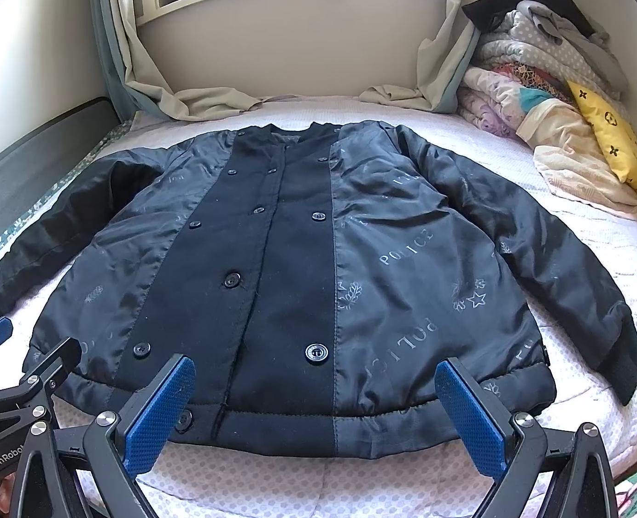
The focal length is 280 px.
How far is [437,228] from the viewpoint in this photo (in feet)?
0.76

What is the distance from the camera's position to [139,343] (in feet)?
0.58

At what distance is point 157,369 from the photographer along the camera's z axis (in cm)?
16.3

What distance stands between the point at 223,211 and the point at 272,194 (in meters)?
0.07

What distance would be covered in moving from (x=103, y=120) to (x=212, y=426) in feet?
4.25

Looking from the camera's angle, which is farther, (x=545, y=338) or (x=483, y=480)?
(x=545, y=338)

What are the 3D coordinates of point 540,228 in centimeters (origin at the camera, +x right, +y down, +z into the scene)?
(23.0, -3.6, 22.8)

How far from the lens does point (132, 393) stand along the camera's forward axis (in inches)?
5.86

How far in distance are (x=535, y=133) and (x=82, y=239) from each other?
0.93 meters

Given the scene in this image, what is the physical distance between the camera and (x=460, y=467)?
12.0cm

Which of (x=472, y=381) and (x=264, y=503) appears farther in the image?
(x=264, y=503)

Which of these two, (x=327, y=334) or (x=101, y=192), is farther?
(x=101, y=192)

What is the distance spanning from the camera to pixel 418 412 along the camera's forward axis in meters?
0.13

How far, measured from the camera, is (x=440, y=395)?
10.2 cm

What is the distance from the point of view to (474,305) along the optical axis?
0.17m

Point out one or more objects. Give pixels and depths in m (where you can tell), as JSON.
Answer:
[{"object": "jacket", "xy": [297, 257], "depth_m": 0.242}, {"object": "yellow cushion", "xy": [611, 142]}, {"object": "bed", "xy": [326, 483], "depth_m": 0.124}]

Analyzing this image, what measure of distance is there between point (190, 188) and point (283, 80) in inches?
30.00

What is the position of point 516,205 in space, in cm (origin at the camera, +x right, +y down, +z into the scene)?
(23.3, -6.7, 27.2)
